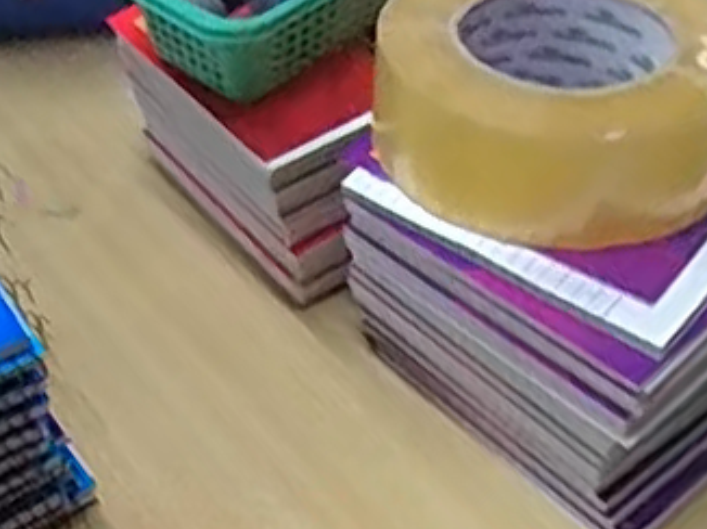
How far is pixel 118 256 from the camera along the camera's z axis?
618 mm

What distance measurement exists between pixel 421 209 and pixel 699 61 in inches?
4.37

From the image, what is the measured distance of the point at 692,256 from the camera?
18.18 inches

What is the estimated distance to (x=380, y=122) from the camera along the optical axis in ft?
1.655

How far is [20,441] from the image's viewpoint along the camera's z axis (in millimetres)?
436

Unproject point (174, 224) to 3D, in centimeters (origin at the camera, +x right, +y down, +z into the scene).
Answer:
(-9.2, -2.0, 63.6)

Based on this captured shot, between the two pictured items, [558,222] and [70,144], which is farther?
[70,144]

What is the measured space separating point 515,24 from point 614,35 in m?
0.038

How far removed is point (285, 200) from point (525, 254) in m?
0.112

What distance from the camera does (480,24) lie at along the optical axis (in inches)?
20.28

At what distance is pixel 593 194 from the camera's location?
448 millimetres

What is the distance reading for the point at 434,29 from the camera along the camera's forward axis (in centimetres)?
47.7

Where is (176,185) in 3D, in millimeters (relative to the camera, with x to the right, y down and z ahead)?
(-94, -42, 653)

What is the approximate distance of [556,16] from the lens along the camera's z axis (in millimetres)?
515

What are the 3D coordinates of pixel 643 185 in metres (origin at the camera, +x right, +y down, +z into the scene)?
(0.099, -0.028, 0.456)

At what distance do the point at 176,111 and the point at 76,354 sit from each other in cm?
13.5

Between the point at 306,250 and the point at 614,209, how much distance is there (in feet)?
0.484

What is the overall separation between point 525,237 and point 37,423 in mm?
187

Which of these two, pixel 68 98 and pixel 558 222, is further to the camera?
pixel 68 98

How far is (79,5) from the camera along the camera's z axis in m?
0.711
